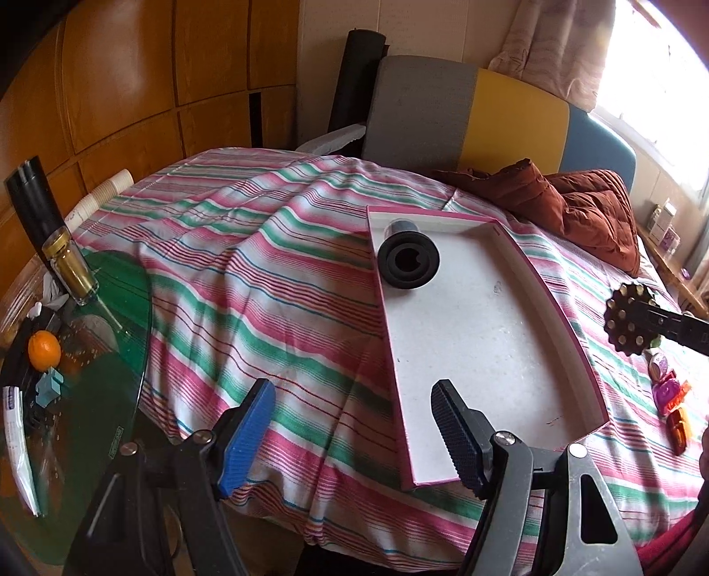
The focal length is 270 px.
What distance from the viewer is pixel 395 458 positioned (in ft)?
0.520

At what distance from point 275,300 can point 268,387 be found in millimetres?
152

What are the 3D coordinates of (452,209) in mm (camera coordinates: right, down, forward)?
(160, -159, 391)

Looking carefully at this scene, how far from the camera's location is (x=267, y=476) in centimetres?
14.6

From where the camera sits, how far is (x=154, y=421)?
0.561 feet

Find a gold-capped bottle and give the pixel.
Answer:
(70,266)

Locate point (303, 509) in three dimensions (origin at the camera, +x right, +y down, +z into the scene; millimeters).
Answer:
(-31, 128, 138)

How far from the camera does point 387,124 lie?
0.864 metres

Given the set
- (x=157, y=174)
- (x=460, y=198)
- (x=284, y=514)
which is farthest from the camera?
(x=157, y=174)

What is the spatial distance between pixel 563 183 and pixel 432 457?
30.66 inches

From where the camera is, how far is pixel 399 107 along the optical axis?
31.73 inches

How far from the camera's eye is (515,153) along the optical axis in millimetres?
734

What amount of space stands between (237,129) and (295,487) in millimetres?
1210

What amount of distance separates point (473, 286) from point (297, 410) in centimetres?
21.7

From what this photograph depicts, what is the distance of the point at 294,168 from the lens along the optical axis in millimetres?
451

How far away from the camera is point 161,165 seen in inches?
24.86

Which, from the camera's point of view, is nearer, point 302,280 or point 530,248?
point 302,280

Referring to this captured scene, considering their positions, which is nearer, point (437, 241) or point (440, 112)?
point (437, 241)
